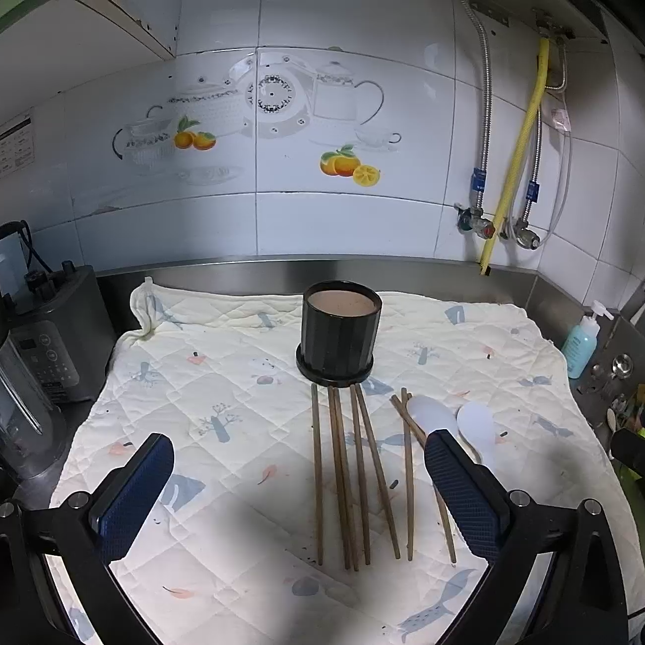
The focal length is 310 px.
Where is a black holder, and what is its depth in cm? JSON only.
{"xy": [335, 350], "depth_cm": 38.1}
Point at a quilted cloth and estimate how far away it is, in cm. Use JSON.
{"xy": [219, 565], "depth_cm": 21.8}
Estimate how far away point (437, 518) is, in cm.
25.4
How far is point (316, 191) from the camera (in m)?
0.445
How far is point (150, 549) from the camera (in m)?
0.219
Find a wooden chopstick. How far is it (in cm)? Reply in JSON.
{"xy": [362, 404], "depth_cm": 38.5}
